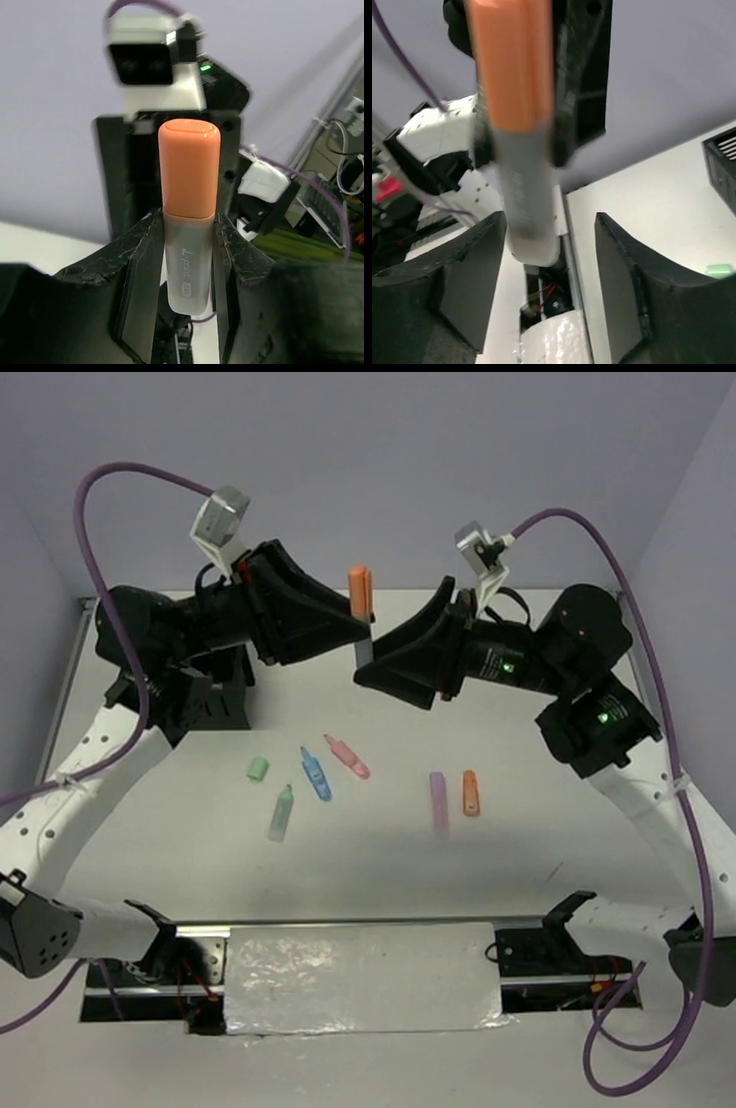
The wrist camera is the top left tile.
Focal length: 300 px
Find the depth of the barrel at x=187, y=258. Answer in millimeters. 148 millimeters
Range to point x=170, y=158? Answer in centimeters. 11.9 centimeters
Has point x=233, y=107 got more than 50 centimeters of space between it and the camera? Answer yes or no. no
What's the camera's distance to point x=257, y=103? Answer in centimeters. 70.9 centimeters
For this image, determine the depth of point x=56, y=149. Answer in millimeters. 729 millimeters
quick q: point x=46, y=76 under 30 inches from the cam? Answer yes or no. yes
